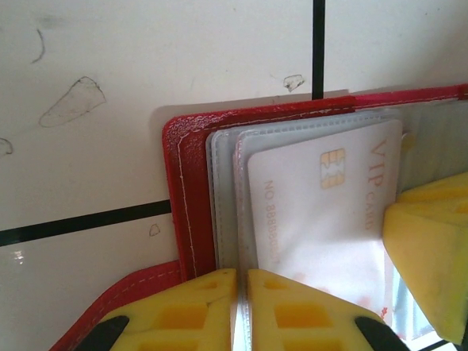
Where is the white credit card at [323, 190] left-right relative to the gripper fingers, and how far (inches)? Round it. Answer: right by 1
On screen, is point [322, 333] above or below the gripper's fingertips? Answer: below
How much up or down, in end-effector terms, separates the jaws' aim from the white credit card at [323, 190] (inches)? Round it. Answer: up by 1
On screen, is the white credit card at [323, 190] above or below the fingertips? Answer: above
